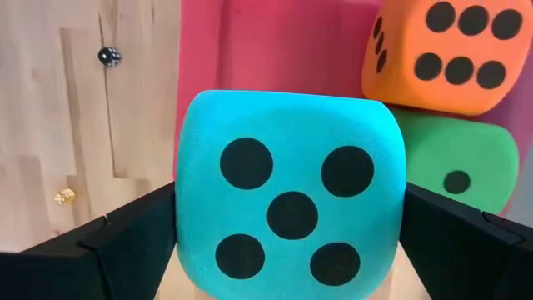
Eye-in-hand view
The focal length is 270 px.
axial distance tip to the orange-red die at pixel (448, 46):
8 centimeters
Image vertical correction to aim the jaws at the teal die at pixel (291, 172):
up
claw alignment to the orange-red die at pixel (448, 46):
right 10 centimeters and up 6 centimeters
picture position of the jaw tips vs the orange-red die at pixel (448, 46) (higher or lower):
lower
